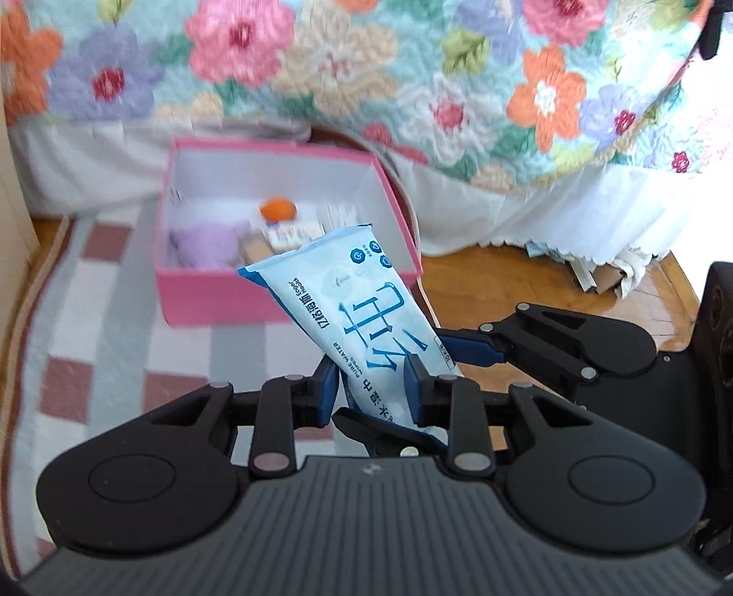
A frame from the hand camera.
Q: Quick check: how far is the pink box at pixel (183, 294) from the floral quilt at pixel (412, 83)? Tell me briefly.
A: Somewhere around 36.1 centimeters.
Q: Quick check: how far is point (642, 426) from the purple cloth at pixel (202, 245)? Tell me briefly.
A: Somewhere around 42.7 centimeters.
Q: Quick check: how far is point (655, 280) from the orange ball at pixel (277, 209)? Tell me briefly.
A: Somewhere around 176.3 centimeters.
